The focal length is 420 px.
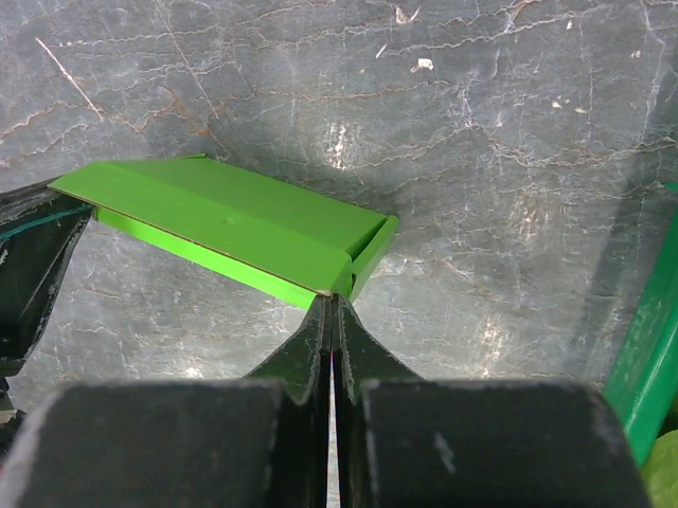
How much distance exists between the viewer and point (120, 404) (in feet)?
0.108

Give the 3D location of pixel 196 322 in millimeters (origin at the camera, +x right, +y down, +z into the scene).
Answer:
(-100, 48, 294)

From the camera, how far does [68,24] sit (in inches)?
10.25

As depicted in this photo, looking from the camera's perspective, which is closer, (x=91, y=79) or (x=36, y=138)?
(x=91, y=79)

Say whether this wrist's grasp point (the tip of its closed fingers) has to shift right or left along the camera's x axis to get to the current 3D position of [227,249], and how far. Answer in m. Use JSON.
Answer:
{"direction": "left", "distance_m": 0.039}

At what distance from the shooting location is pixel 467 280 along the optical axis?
225 mm

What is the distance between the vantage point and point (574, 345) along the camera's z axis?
0.217 metres

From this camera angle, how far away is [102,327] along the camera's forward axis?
0.327 m

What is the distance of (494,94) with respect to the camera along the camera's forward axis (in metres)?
0.197

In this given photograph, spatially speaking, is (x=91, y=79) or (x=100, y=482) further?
(x=91, y=79)

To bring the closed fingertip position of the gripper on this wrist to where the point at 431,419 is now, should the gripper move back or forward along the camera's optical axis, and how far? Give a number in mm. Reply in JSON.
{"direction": "back", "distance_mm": 117}

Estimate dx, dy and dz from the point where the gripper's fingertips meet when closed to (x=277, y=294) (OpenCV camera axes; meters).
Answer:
(-0.021, -0.003, 0.012)

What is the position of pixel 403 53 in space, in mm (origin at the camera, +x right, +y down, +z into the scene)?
(33, -100, 204)

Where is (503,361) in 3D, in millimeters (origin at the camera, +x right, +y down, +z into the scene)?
(93, 60, 231)

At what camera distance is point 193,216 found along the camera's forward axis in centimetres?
16.8

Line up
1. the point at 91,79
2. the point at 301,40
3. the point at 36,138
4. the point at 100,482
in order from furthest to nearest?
the point at 36,138 → the point at 91,79 → the point at 301,40 → the point at 100,482

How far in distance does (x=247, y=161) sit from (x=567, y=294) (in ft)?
0.628

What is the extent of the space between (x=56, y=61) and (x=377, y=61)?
0.713ft

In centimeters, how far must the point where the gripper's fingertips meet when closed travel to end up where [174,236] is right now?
7.6

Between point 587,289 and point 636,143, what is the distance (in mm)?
72

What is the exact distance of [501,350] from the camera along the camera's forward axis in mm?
230

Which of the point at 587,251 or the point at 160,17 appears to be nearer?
the point at 587,251

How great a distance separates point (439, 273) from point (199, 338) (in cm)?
17.7

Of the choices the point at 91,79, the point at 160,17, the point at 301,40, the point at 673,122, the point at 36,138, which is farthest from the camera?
the point at 36,138

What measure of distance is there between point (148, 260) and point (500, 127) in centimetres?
24.2

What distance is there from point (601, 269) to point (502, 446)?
20.9cm

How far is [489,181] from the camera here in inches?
8.19
